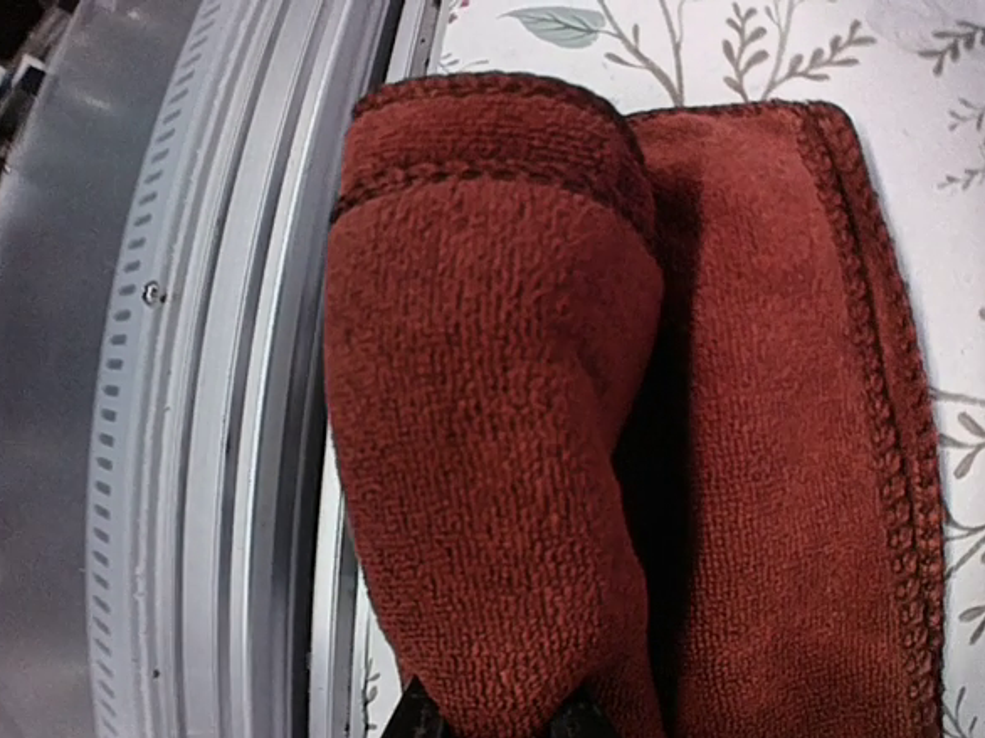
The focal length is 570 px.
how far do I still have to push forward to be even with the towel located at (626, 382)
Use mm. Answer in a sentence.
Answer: Ignoring sideways offset, the towel located at (626, 382) is ahead of the fingertips along the gripper's pointing direction by 14mm.
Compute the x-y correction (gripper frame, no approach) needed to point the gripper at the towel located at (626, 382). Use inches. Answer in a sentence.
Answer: The alignment correction needed for the towel located at (626, 382) in gripper coordinates is 0.7in to the right and 2.1in up.
